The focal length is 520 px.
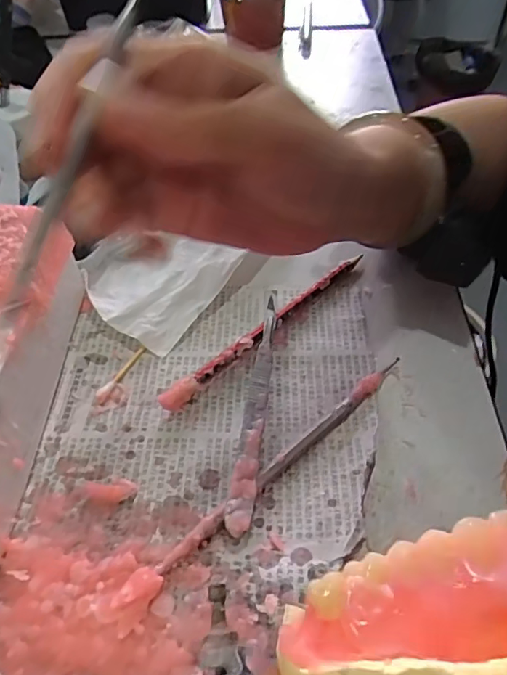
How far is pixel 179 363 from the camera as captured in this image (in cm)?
28.8

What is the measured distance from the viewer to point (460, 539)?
0.10 metres

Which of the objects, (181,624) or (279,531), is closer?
(181,624)

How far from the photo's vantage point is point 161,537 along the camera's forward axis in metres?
0.22

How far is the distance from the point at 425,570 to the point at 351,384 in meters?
0.18

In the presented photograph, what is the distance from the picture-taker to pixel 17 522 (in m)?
0.23

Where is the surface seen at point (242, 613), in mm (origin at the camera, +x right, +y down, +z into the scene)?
(-4, 108, 202)

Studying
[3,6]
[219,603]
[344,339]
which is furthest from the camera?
[3,6]

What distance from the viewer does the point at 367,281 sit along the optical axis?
0.33 m

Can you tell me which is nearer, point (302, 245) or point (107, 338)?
point (302, 245)

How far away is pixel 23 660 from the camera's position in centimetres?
19.2

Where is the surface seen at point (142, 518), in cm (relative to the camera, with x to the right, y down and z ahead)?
(-4.9, 8.0, 22.9)

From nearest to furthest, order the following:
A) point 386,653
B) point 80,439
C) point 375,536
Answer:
point 386,653 < point 375,536 < point 80,439

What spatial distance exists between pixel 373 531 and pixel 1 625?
0.15m

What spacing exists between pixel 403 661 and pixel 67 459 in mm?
195

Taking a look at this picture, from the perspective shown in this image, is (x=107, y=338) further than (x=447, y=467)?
Yes

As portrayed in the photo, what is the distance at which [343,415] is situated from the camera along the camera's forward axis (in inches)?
10.15

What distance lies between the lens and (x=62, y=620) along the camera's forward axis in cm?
20.0

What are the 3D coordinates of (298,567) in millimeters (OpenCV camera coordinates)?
(19, 94, 212)

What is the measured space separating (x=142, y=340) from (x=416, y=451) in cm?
15.6

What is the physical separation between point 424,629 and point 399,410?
0.17m

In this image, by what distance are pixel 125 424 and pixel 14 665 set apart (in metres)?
0.11

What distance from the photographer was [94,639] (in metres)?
0.20
